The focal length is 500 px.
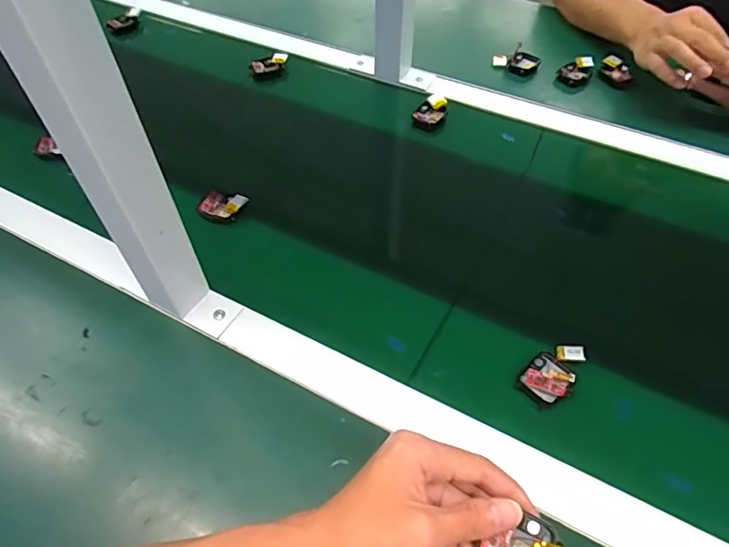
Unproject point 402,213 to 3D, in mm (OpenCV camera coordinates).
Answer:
(69, -109, 913)

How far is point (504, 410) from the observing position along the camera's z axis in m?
0.405

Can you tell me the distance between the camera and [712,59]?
559 millimetres

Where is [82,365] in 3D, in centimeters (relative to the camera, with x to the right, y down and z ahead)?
(-24.0, 7.8, 42.6)

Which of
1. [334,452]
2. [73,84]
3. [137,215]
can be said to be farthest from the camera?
[334,452]

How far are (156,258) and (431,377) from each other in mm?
243

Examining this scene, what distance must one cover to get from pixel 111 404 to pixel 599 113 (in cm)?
67.4

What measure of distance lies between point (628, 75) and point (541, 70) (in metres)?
0.114

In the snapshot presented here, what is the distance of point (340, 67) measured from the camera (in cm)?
70.3

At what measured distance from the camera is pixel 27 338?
0.442 m

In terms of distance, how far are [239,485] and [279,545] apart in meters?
0.091

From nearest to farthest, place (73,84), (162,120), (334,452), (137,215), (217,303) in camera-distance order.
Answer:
(73,84) → (137,215) → (334,452) → (217,303) → (162,120)

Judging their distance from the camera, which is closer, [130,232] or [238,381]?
[130,232]

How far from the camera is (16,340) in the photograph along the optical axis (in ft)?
1.448

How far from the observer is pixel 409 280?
3.257 feet

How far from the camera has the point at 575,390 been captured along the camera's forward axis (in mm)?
403

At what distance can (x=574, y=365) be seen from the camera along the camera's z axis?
413 millimetres

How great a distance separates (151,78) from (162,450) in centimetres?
35.2

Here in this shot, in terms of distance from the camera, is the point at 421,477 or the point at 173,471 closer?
the point at 421,477

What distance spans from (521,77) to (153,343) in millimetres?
591

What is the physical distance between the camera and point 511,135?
613 mm

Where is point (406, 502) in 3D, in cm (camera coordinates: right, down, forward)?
(2.5, 13.3, 29.1)

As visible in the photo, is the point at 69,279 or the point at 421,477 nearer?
the point at 421,477
